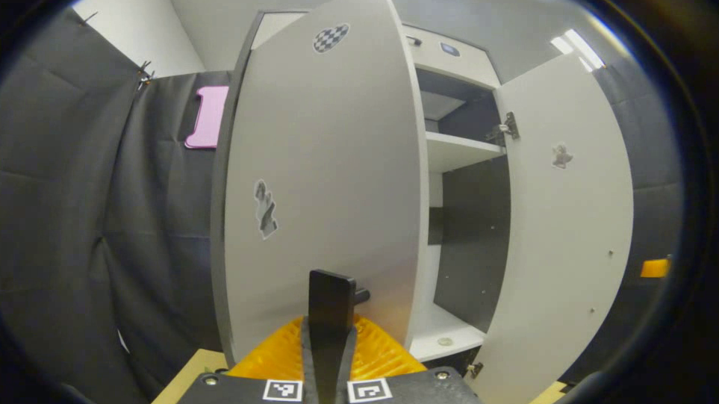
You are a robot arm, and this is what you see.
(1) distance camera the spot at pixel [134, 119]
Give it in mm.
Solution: 250 millimeters
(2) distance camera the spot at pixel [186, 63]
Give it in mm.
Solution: 612 millimeters
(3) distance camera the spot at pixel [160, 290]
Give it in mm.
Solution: 240 millimeters
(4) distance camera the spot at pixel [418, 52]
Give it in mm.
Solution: 164 millimeters
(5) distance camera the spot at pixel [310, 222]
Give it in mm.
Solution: 117 millimeters
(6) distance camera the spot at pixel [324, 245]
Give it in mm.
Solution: 112 millimeters
